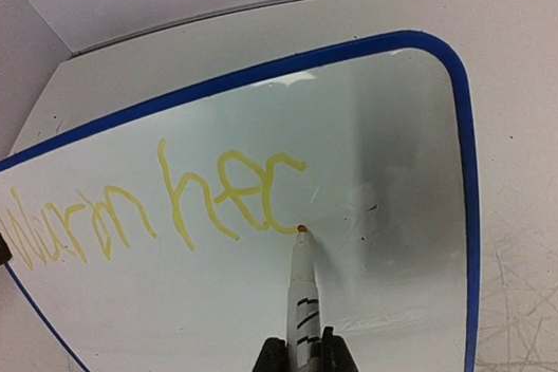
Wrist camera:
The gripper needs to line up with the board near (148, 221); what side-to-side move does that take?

Left: 7.5cm.

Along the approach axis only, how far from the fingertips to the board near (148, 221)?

7.1cm.

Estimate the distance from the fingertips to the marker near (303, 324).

0.9cm.

